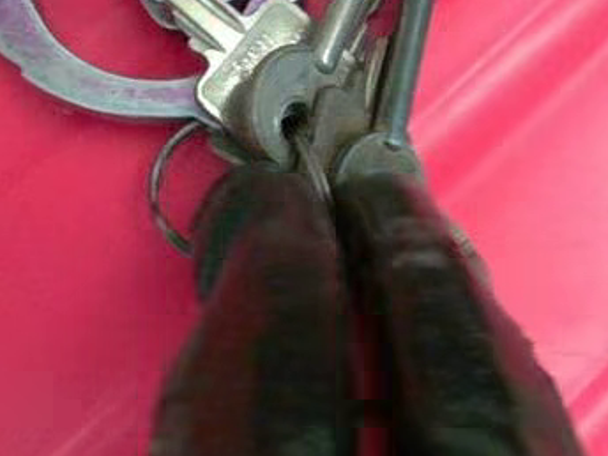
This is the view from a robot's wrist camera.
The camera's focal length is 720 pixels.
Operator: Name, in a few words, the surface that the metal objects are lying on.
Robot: A shiny pinkish-red surface
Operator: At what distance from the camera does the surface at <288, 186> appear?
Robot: 0.084 m
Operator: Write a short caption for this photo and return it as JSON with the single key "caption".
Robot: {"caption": "Dark gripper fingers reaching for a bunch of metal keys on a bright pink surface"}
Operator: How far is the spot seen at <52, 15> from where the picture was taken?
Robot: 0.114 m
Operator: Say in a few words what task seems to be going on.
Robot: Gripping a bunch of keys
